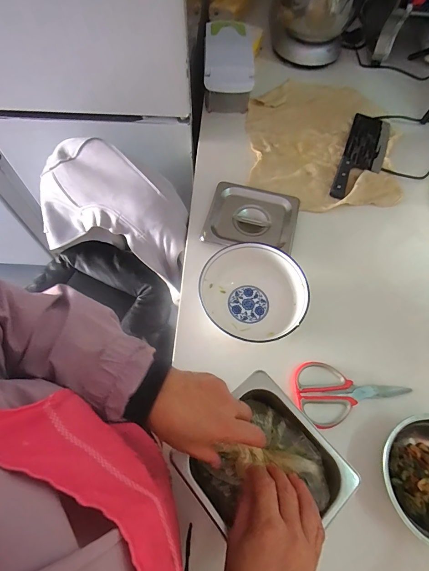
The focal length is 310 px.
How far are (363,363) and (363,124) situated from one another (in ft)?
2.00

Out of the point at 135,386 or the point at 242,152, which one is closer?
the point at 135,386

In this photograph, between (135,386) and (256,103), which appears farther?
(256,103)

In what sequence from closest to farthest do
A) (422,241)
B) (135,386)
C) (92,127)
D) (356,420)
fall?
1. (135,386)
2. (356,420)
3. (422,241)
4. (92,127)

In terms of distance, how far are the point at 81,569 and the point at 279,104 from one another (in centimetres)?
93.0

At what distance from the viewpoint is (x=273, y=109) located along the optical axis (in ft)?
2.64

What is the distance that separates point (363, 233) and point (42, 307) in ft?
1.95

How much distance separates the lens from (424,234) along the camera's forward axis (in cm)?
64.1

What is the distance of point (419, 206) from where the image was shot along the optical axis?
670 mm

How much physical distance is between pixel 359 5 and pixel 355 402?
0.98m

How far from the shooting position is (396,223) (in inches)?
25.56

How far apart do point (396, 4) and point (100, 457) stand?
1128 mm

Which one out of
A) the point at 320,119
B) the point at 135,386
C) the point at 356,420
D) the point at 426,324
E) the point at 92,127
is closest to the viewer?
the point at 135,386

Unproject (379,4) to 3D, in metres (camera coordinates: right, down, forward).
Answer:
(0.494, -0.842, 0.928)

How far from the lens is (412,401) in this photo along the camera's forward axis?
49.5 cm

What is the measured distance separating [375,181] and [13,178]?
3.104 ft

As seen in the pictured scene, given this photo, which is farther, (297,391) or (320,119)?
(320,119)

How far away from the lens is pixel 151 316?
29.89 inches

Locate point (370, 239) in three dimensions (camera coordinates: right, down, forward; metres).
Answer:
(0.317, -0.093, 0.632)

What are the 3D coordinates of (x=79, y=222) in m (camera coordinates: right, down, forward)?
(-0.313, -0.147, 0.718)

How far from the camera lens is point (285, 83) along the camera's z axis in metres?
0.83

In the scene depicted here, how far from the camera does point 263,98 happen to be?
802 millimetres

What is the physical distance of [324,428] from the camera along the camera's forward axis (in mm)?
467
